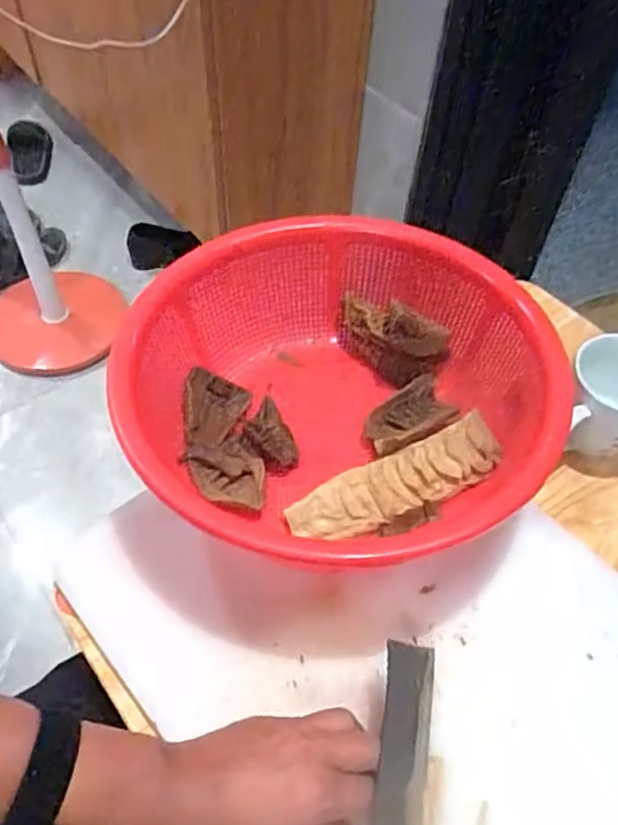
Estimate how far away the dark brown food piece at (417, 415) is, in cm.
54.8
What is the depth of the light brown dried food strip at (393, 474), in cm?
51.1
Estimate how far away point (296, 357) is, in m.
0.46
